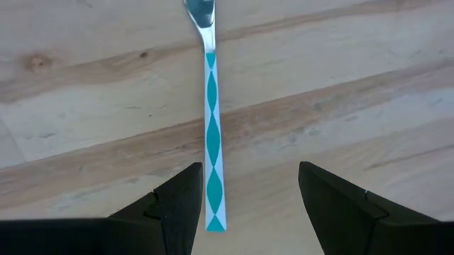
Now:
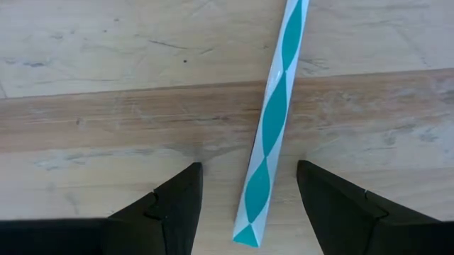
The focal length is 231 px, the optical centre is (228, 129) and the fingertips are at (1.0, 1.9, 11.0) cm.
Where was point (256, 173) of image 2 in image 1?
[210, 178]
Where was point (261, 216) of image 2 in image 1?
[221, 208]
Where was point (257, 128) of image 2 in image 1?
[204, 149]
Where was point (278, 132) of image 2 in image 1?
[218, 149]
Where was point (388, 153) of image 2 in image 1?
[294, 147]
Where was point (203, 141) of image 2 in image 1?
[172, 164]
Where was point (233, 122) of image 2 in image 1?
[189, 148]
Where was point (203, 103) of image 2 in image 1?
[166, 140]
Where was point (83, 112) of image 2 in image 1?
[84, 162]
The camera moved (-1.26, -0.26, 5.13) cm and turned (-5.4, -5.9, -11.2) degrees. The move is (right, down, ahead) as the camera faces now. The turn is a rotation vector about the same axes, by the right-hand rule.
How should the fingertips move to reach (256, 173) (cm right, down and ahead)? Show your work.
Match in image 1: (210, 178)
Lens distortion: small
Corrected for the turn = (210, 178) rotated by (5.4, 5.9, 11.2) degrees = (227, 154)
Disparity in x = 227 - 256 = -29 px
Pixels from centre = 227 - 228 = -1 px
Depth = (focal length * move right - pixels from centre * move ahead) / disparity = (231 * (-1.26) - (-1) * 5.13) / (-29) = (-291.06 - (-5.13)) / (-29) = -285.93 / (-29) = 9.9 cm
Right of the camera = (x - centre x) * depth / focal length = (256 - 228) * 9.9 / 231 = 1.2 cm
Down from the camera = (y - centre y) * depth / focal length = (173 - 129) * 9.9 / 231 = 1.9 cm
Offset = (right, down, depth) - fingertips = (1.2, 1.9, 9.9) - (1.0, 1.9, 11.0) = (0.2, 0.0, -1.1) cm
If I closed now, would that point be between the fingertips? yes
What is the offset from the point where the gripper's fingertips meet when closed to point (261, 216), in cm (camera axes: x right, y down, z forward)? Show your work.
Match in image 1: (221, 208)
Lens distortion: small
Corrected for the turn = (221, 208) rotated by (5.4, 5.9, 11.2) degrees = (232, 184)
Disparity in y = 184 - 216 = -32 px
Pixels from centre = 184 - 129 = 55 px
Depth = (focal length * move down - pixels from centre * move ahead) / disparity = (231 * (-0.26) - 55 * 5.13) / (-32) = (-60.06 - 282.15) / (-32) = -342.21 / (-32) = 10.7 cm
Right of the camera = (x - centre x) * depth / focal length = (261 - 228) * 10.7 / 231 = 1.5 cm
Down from the camera = (y - centre y) * depth / focal length = (216 - 129) * 10.7 / 231 = 4.0 cm
Offset = (right, down, depth) - fingertips = (1.5, 4.0, 10.7) - (1.0, 1.9, 11.0) = (0.5, 2.1, -0.3) cm
If I closed now, would that point be between the fingertips? no
